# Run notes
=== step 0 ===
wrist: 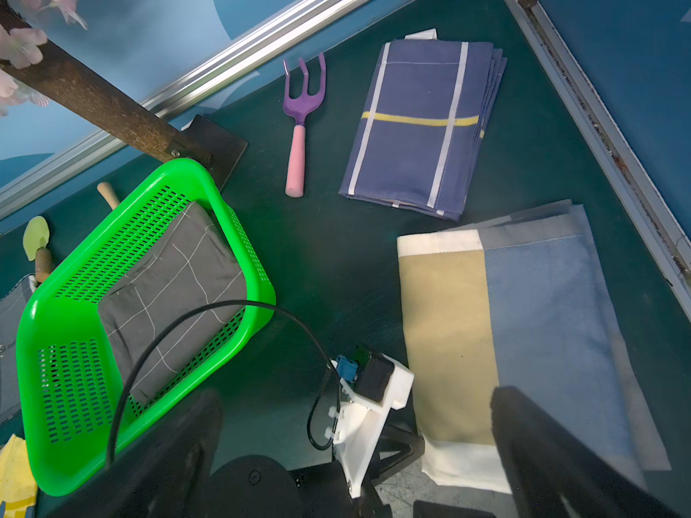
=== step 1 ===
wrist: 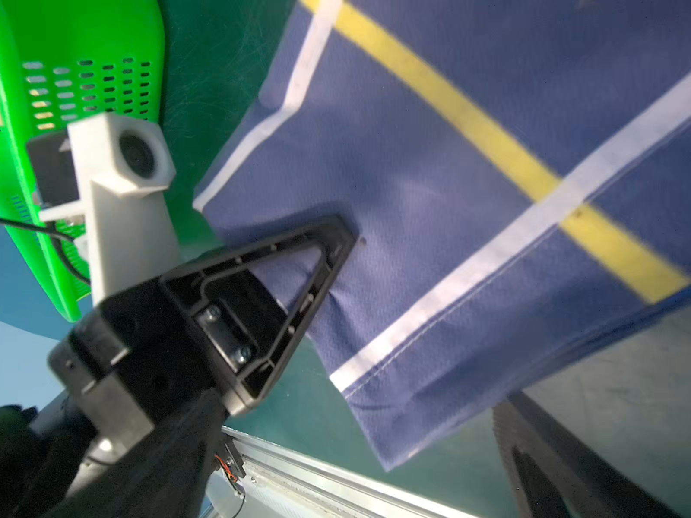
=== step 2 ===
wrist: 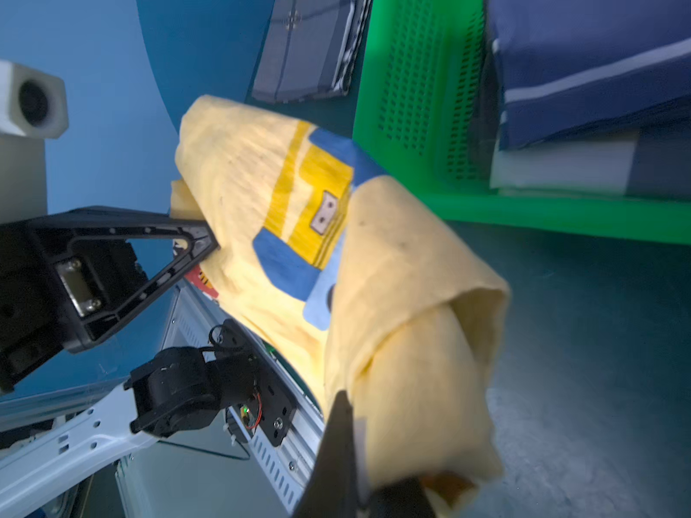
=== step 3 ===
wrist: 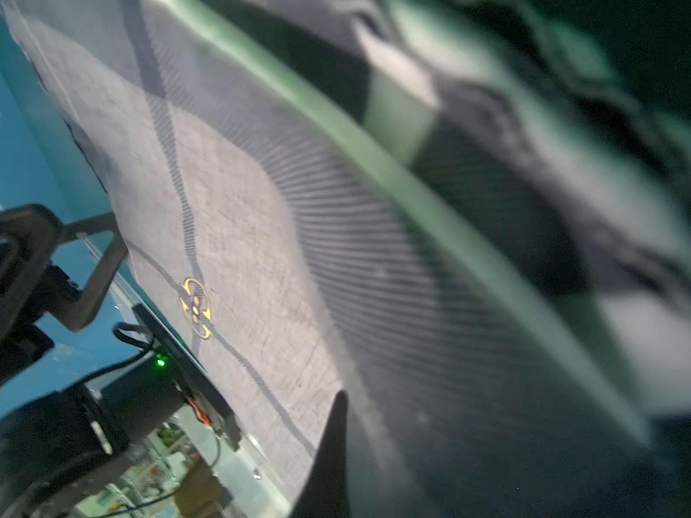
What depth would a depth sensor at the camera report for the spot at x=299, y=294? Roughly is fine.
Estimated at 0.10 m.
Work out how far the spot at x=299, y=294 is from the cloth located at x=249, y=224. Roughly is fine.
They're about 0.03 m apart.
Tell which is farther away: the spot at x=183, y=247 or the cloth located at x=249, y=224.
The spot at x=183, y=247 is further away.
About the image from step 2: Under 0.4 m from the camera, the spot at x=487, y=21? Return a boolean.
true
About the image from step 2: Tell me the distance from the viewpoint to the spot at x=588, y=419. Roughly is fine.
About 0.21 m from the camera.
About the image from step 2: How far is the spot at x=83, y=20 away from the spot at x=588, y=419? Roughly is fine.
I'd say 0.72 m.
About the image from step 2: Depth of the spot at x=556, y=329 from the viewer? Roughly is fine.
About 0.23 m.
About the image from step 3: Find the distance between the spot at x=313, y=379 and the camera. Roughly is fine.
Looks like 0.12 m.
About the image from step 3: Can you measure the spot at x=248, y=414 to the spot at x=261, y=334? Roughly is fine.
roughly 0.11 m
